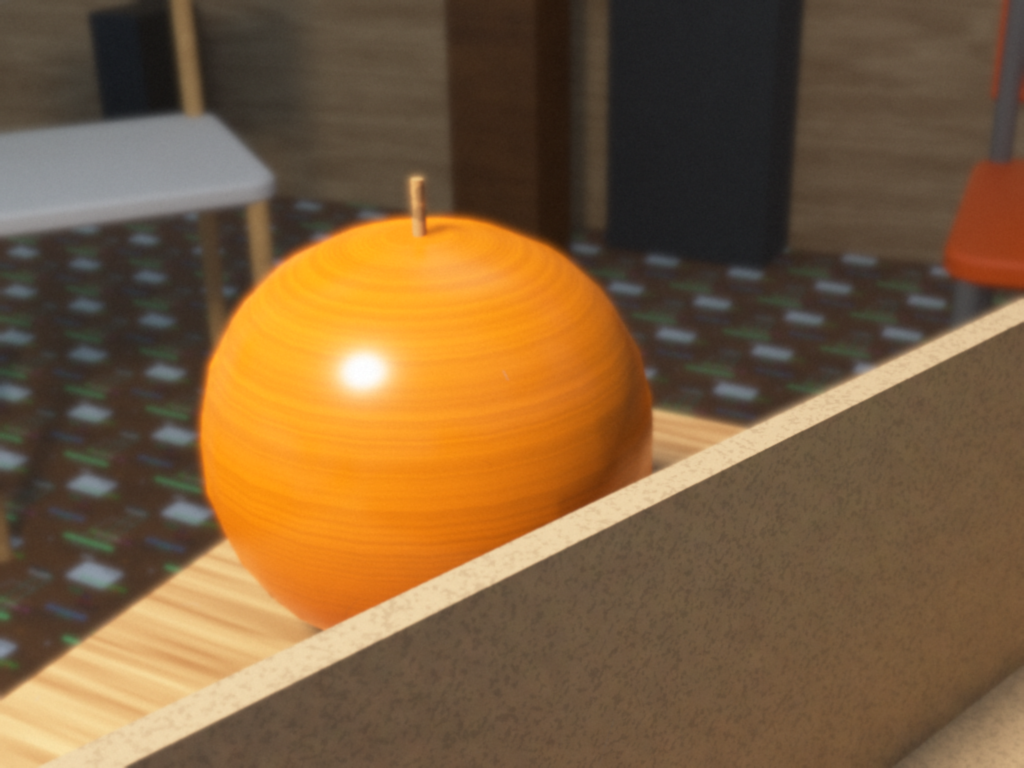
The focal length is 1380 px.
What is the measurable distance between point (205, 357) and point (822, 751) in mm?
2271

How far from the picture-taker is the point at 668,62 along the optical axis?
2.671 metres

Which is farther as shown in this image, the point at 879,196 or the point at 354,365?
the point at 879,196

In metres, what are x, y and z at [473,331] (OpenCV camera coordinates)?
(-0.006, -0.009, 0.224)

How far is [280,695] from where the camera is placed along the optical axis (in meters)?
0.130

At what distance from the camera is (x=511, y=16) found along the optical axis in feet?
8.277

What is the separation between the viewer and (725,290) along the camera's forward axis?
2.651m

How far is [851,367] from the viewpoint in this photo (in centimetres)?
230.9

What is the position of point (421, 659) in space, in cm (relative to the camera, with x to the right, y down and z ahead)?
(-0.9, 2.8, 14.1)

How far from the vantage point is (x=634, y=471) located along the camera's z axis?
241mm

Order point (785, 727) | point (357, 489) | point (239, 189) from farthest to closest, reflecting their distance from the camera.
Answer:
point (239, 189)
point (357, 489)
point (785, 727)

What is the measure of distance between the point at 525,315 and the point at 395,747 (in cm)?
10.0

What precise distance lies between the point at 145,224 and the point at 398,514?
3017 millimetres

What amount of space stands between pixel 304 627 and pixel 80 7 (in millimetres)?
3315

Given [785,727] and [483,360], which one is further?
[483,360]

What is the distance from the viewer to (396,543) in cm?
22.2

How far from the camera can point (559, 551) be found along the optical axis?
151 mm

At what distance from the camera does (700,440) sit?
13.40 inches

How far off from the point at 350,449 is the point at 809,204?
106.23 inches

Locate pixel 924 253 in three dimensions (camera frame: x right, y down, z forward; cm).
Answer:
(82.6, -26.1, 276.7)

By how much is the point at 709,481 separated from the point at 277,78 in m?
3.133

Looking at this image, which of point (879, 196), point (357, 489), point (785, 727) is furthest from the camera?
point (879, 196)

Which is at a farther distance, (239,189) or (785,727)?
(239,189)
